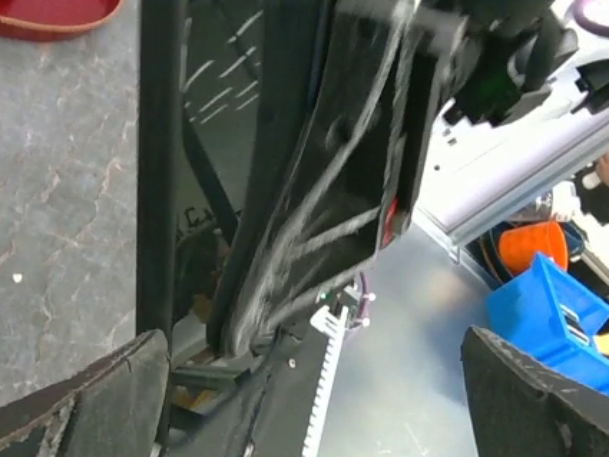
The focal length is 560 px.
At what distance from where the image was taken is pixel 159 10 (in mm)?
128

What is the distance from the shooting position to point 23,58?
524 millimetres

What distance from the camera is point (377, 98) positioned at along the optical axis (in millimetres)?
184

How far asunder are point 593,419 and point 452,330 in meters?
0.70

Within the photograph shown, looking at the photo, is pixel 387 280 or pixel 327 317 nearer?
pixel 327 317

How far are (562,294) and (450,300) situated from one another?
191 millimetres

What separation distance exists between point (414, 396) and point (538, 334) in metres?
0.23

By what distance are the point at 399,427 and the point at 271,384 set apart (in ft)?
0.55

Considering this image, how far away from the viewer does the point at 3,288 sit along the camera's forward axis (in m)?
0.39

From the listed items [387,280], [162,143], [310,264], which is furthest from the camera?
[387,280]

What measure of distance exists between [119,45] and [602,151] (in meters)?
0.62

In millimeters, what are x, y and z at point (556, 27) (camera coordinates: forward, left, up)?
(308, -137, 109)

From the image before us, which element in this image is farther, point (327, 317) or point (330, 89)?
point (327, 317)

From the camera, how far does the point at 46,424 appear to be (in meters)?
0.08

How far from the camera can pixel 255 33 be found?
0.19 metres

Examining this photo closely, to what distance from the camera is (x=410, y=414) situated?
1.947 ft

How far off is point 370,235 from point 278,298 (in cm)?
4.9

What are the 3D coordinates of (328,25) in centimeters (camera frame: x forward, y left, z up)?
(18.2, -0.8, 6.4)

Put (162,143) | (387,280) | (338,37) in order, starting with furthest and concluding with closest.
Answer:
(387,280)
(338,37)
(162,143)

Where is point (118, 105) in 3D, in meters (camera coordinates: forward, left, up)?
(0.573, 0.185, 0.122)

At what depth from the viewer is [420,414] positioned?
0.60 meters

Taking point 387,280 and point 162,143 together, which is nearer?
point 162,143

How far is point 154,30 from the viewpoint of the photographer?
13.0cm
